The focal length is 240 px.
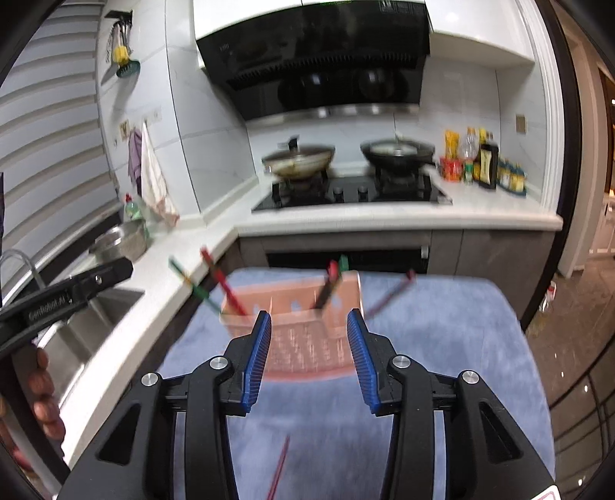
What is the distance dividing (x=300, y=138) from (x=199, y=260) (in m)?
0.878

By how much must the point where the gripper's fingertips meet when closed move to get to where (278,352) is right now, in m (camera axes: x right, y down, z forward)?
(-0.044, 0.095, 0.184)

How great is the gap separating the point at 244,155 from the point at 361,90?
0.686m

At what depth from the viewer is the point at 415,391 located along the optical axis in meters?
0.060

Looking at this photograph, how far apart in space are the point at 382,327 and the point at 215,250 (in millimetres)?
535

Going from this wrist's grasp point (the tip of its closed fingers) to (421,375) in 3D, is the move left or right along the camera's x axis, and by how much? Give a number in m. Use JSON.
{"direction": "right", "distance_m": 0.036}

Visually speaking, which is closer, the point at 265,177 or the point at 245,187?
the point at 245,187

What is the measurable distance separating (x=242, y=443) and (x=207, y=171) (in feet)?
3.007

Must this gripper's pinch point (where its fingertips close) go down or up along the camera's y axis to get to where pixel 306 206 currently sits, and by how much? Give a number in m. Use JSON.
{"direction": "up", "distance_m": 0.229}

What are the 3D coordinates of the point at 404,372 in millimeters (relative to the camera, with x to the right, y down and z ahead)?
(32, 38, 69)

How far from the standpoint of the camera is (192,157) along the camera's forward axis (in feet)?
2.472

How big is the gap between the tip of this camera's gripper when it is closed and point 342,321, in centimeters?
24.3

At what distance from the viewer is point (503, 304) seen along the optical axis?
378mm

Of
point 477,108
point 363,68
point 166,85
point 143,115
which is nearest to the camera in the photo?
point 166,85

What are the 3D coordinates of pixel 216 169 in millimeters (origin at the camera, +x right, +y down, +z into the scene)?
(-397, -386, 925)

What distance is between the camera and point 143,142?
2.178ft

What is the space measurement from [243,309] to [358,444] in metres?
0.255

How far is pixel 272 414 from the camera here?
0.968 feet

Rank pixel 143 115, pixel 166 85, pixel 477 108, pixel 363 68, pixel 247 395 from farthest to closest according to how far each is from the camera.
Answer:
pixel 477 108 > pixel 363 68 > pixel 143 115 > pixel 166 85 > pixel 247 395

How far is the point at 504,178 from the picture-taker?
824 mm

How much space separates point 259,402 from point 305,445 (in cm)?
10.3

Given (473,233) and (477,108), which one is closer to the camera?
(473,233)

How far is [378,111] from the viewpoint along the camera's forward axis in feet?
3.197

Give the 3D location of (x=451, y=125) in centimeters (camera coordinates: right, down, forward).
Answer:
(75.9, -70.4, 95.3)

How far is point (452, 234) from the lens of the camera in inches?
27.67

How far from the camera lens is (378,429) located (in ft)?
0.813

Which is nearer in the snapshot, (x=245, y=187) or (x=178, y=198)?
(x=178, y=198)
